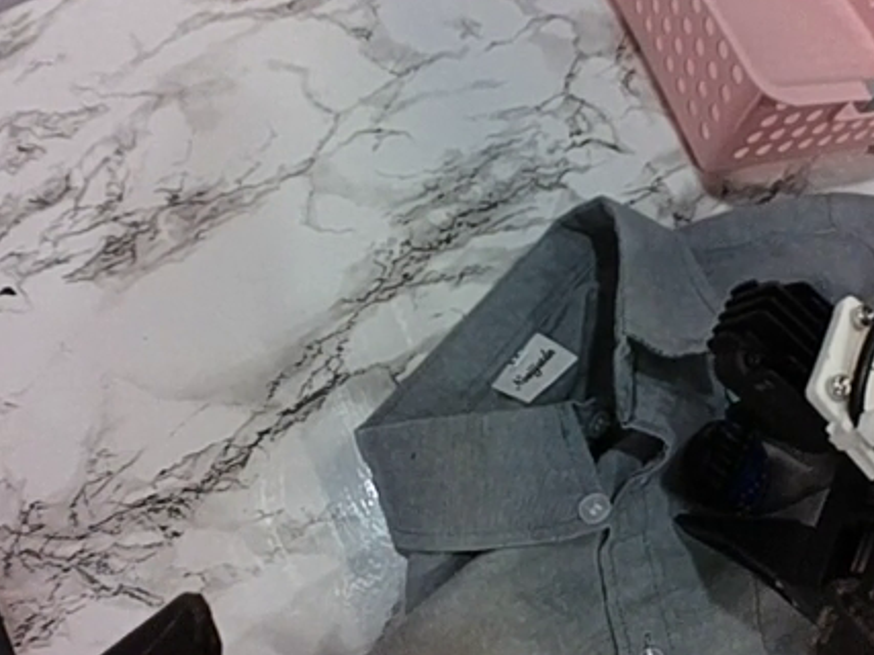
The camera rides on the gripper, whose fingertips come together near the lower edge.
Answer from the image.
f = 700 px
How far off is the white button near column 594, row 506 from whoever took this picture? 23.5 centimetres
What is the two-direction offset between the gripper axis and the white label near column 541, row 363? right by 1.0 centimetres, down by 6.2 centimetres
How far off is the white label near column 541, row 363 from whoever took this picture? 28.5 centimetres
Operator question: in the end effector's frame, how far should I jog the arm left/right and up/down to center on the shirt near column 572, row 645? right by 2.1 centimetres, down by 13.8 centimetres
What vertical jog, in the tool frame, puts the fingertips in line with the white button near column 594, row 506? down by 8.1 centimetres
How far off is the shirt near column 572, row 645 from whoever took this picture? 24.0 centimetres
